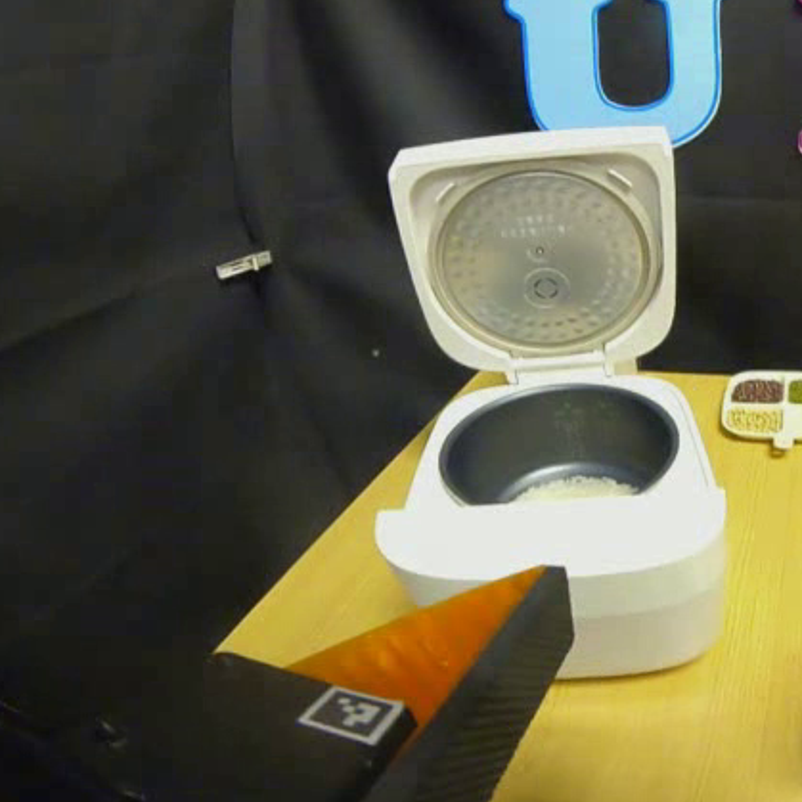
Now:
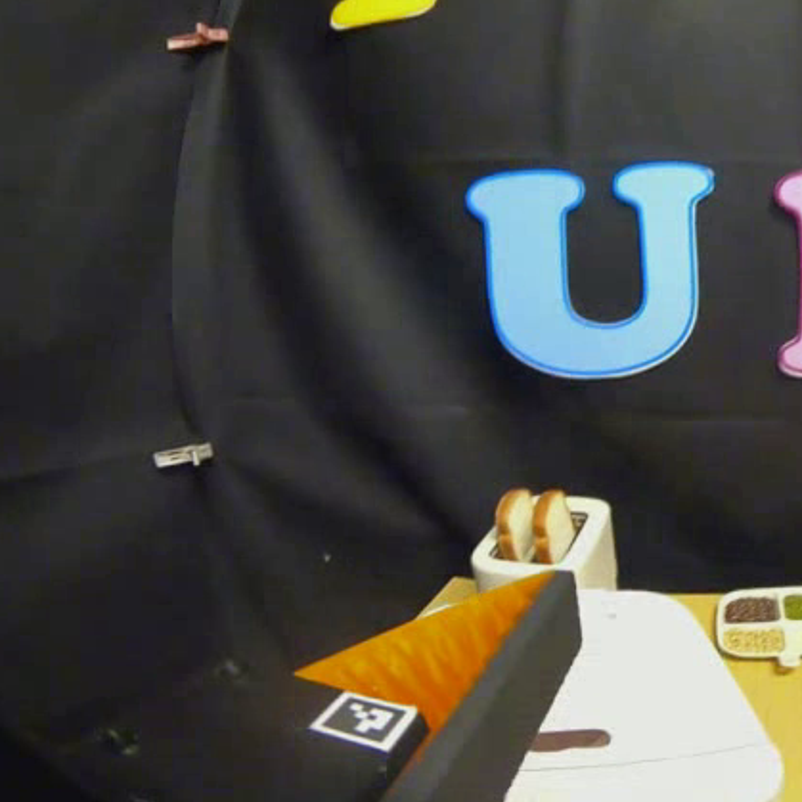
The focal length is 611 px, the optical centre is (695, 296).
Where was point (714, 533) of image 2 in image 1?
[733, 316]
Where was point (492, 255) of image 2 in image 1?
[530, 50]
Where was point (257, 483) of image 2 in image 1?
[312, 283]
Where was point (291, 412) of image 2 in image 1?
[346, 213]
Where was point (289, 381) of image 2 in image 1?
[344, 185]
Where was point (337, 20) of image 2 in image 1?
out of view
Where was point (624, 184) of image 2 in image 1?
out of view
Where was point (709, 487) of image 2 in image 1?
[729, 269]
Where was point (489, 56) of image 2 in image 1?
out of view
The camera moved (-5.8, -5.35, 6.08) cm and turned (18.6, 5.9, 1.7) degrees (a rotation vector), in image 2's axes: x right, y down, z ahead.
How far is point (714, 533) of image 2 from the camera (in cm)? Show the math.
In image 1: (733, 316)
Lens distortion: too large to triangulate
Depth ≈ 80.7 cm
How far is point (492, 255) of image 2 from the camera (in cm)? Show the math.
In image 1: (530, 50)
Lens distortion: too large to triangulate
Depth ≈ 80.1 cm
